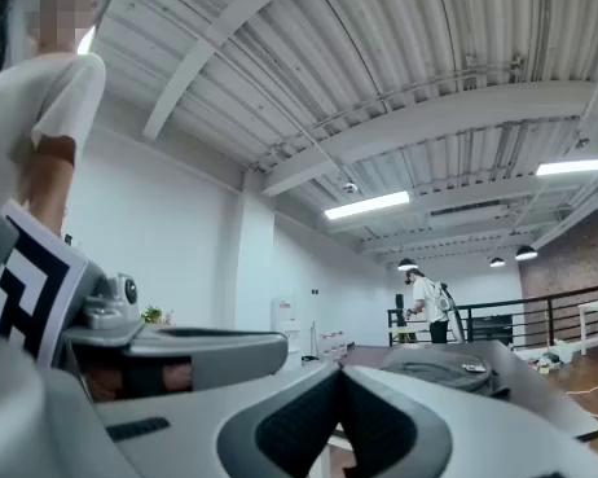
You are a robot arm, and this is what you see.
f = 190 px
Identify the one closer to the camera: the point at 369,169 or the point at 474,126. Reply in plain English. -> Between the point at 369,169 and the point at 474,126, the lens is nearest to the point at 474,126.
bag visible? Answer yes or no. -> Yes
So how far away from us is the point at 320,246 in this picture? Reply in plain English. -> Measured from the camera, the point at 320,246 is 13.9 feet away.
